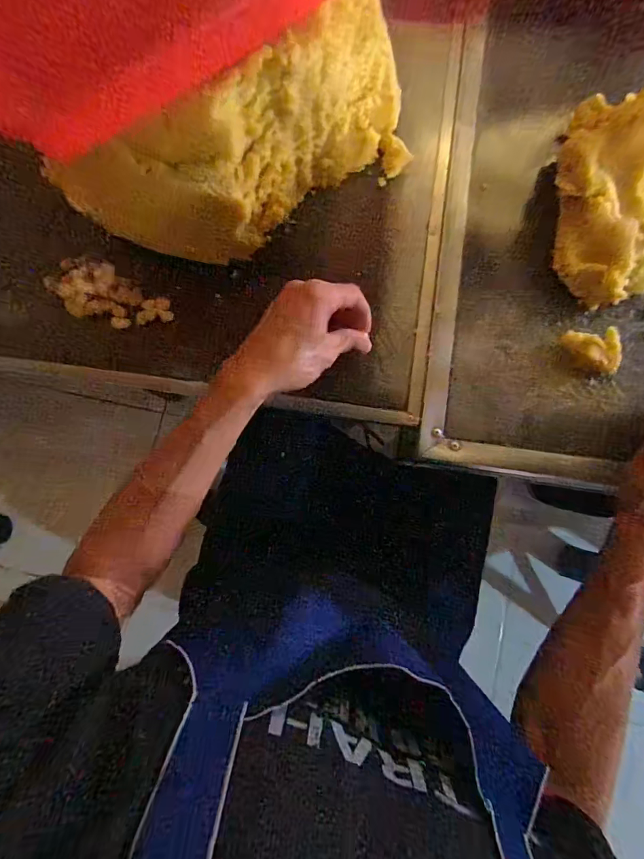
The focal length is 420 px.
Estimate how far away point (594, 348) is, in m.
0.40
